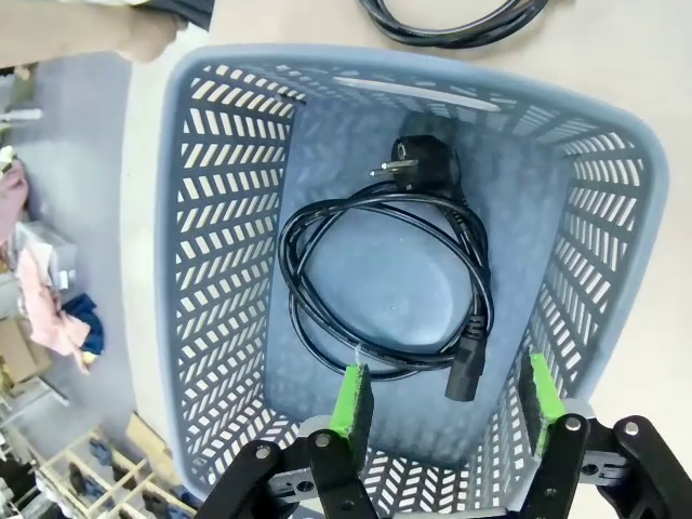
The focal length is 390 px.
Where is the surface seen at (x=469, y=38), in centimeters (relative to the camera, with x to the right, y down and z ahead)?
(7.7, -14.3, 21.0)

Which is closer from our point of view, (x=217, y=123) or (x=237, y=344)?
(x=217, y=123)

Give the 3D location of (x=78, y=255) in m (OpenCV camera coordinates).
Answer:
(-1.416, -0.052, 1.729)

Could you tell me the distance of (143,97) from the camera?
1336 millimetres

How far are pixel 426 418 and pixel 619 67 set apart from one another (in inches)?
12.07

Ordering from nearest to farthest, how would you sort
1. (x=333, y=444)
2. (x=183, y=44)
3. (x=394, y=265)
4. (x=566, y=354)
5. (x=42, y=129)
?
(x=333, y=444) < (x=566, y=354) < (x=394, y=265) < (x=183, y=44) < (x=42, y=129)

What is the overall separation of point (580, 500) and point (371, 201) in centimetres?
34.5

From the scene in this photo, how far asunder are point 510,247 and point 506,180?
4.5cm

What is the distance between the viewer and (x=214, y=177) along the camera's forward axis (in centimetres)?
21.4

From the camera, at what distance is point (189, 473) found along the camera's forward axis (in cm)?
25.4

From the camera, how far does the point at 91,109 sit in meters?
1.46

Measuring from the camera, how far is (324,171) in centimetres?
27.5

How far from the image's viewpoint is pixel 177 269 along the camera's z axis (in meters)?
0.20

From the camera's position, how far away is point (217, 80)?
7.08 inches

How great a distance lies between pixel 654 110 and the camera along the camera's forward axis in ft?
0.63

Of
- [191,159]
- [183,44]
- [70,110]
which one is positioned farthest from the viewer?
[70,110]

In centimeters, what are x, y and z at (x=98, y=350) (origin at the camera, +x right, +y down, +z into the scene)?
(-138.2, 47.5, 184.5)

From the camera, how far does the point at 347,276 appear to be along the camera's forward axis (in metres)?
0.29

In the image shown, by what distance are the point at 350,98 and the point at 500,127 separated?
95mm

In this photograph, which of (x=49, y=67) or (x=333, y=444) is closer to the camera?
(x=333, y=444)

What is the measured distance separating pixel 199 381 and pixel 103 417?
252.8cm

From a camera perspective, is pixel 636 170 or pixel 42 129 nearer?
pixel 636 170

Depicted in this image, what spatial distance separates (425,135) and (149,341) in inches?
71.10
